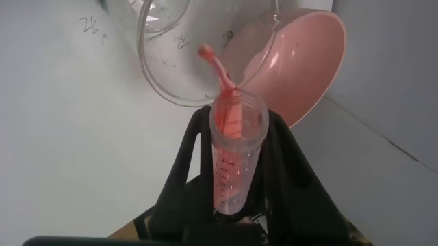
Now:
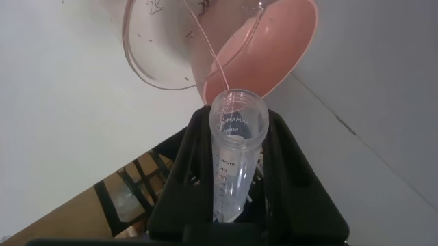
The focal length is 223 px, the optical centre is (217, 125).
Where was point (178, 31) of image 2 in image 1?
[204, 62]
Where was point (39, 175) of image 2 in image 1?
[80, 206]
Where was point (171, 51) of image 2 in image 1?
[199, 82]
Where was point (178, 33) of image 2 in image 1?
[205, 65]
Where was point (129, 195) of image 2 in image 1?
hidden
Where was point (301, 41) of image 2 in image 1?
[331, 60]
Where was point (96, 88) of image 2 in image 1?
[131, 120]
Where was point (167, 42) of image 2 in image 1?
[195, 74]
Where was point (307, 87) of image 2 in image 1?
[348, 112]
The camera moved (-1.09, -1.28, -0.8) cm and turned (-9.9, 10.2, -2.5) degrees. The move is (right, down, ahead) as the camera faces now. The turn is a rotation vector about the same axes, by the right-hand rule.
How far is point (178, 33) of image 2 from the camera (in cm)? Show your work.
In image 1: (205, 65)
Lens distortion: small
Without the rotation = (205, 65) rotated by (9.9, -10.2, 2.5) degrees = (166, 17)
Disparity in y = 17 - 33 = -16 px
Pixels from centre = 17 - 125 = -108 px
Depth = (focal length · move down - pixels from centre · move ahead) / disparity = (223 · (-1.28) - (-108) · (-0.8)) / (-16) = (-285.44 - 86.4) / (-16) = -371.84 / (-16) = 23.2 cm
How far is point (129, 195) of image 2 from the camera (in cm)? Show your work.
In image 1: hidden, so can't triangulate
Depth ≈ 90.6 cm
